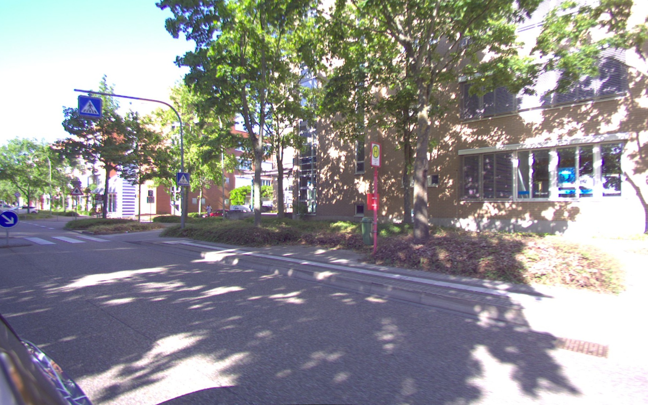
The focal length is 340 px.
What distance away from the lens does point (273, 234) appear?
12.3 metres

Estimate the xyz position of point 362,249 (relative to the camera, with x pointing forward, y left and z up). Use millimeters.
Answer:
(10115, -1312, -1422)

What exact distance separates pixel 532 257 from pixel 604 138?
10634 mm

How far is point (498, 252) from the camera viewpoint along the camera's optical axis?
690 cm

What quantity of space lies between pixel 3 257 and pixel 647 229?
2148 cm

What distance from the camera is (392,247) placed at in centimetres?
821

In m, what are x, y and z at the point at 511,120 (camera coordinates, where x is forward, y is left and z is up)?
(15.89, -9.10, 3.71)

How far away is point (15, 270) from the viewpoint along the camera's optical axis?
732 cm

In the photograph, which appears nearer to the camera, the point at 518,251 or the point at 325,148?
the point at 518,251

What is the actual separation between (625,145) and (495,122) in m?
4.91

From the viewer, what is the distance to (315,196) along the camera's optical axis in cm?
2659

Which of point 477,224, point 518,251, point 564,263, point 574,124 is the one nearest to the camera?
point 564,263

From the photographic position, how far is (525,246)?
6.75 meters

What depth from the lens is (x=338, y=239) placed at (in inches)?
441

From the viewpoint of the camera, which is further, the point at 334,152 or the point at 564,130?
the point at 334,152

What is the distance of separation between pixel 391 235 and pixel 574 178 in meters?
9.88

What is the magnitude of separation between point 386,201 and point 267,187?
4632cm

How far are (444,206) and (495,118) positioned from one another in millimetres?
4811

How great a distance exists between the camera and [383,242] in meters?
8.86

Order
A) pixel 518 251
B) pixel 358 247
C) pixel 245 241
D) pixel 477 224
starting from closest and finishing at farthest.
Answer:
pixel 518 251
pixel 358 247
pixel 245 241
pixel 477 224

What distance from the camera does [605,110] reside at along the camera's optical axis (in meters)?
13.7

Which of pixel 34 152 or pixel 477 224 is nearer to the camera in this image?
pixel 477 224

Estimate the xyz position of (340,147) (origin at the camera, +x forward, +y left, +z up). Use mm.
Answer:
(22071, -1420, 3435)
